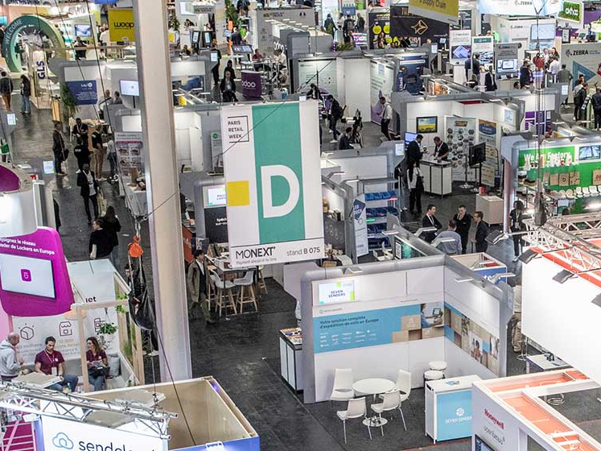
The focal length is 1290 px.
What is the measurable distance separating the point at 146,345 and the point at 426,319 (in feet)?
8.94

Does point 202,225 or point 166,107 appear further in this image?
point 202,225

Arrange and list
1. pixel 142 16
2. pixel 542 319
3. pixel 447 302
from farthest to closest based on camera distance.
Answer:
pixel 447 302 > pixel 142 16 > pixel 542 319

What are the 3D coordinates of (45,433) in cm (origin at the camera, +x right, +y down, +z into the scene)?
(-176, 145, 934)

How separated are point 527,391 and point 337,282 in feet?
10.4

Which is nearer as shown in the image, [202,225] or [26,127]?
[202,225]

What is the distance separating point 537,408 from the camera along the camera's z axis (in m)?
9.36

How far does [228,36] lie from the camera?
113ft

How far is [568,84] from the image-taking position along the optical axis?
27.3m

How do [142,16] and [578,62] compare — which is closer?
[142,16]

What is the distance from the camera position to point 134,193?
738 inches

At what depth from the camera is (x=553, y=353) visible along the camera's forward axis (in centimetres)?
821

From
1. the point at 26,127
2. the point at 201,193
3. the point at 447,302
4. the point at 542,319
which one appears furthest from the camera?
the point at 26,127

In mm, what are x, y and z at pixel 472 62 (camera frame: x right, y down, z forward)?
(3696, -3519, 27566)

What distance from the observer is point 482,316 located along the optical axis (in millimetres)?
11966

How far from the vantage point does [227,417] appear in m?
10.3

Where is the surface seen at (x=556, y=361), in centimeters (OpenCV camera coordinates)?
(230, 123, 1143)

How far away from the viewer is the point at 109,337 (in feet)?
43.3

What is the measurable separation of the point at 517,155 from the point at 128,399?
376 inches

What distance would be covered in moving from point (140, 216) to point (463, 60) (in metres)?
10.7

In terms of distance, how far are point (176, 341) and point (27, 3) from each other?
25.3 metres

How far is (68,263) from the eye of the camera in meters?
13.3

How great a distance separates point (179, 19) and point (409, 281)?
901 inches
